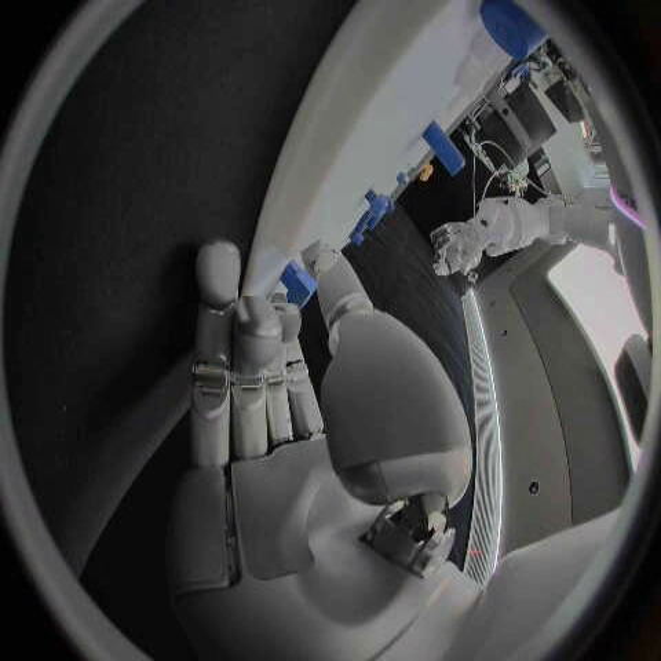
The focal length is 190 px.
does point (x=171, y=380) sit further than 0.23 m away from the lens no
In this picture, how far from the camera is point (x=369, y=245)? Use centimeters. 132.6 cm
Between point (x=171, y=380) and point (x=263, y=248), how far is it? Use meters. 0.098 m
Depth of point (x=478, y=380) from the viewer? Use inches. 65.4 in
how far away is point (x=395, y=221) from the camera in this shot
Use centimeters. 189.6 cm
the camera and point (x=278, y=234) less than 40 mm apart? no
